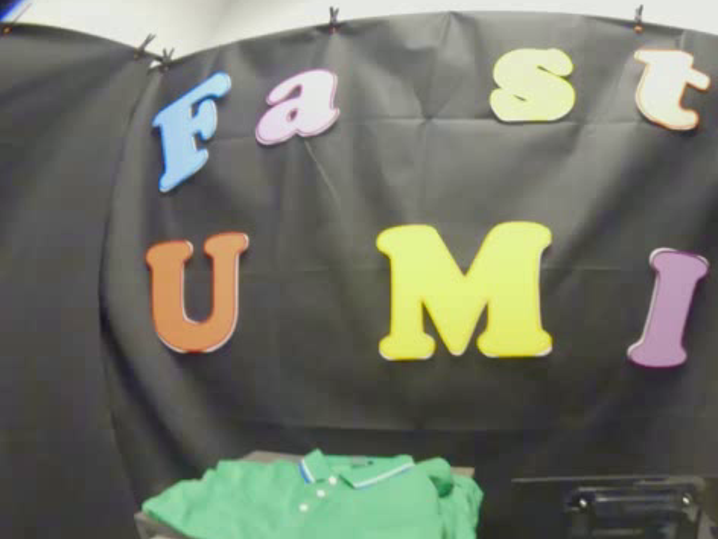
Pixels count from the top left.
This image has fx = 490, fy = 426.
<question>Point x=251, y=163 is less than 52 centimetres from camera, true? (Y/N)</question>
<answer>N</answer>
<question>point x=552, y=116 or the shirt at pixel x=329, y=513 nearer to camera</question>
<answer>Going with the shirt at pixel x=329, y=513.</answer>
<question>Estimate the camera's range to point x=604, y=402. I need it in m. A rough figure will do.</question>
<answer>Looks like 0.91 metres.</answer>
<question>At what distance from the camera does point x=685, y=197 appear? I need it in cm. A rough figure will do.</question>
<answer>88 centimetres from the camera.</answer>
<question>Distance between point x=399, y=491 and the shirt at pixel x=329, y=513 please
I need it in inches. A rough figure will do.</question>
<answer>roughly 4 inches</answer>
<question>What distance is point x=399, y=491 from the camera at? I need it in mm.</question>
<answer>About 524 millimetres from the camera.</answer>
